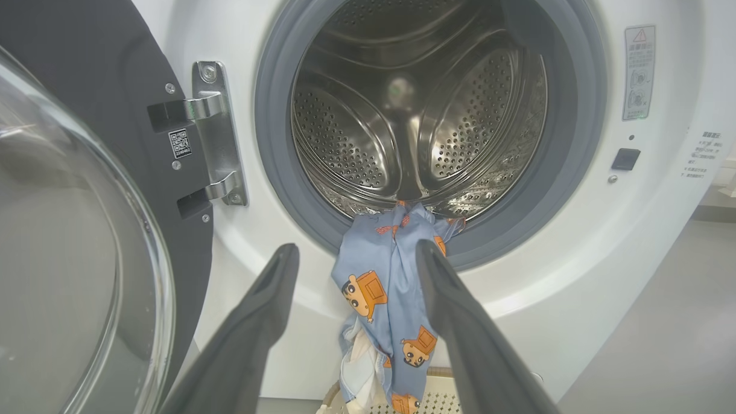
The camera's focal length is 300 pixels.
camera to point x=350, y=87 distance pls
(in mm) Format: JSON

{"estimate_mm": 609}

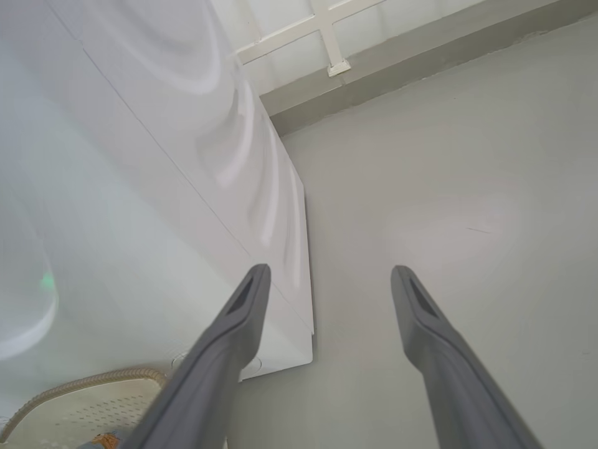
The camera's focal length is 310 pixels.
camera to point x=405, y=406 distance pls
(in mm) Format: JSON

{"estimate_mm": 342}

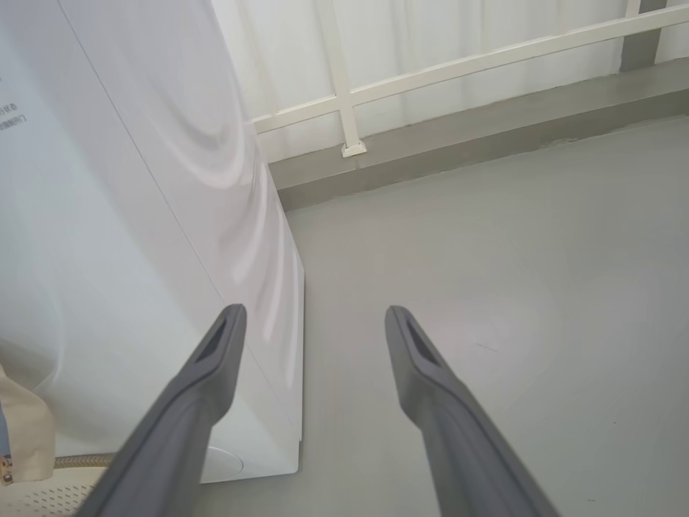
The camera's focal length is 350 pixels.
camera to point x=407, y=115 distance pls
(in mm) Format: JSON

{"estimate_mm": 1213}

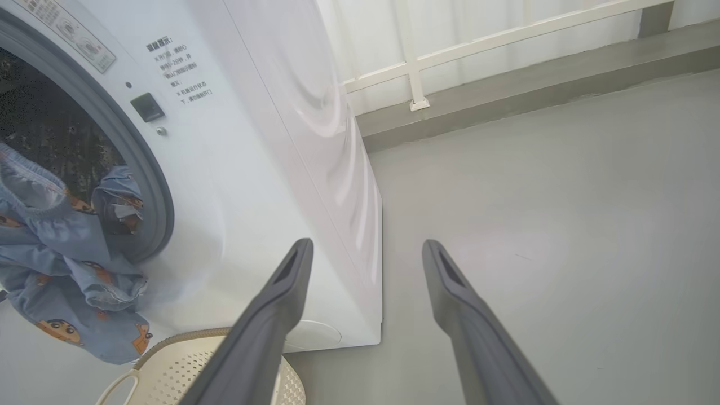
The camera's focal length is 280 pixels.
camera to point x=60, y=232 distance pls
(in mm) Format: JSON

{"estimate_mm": 283}

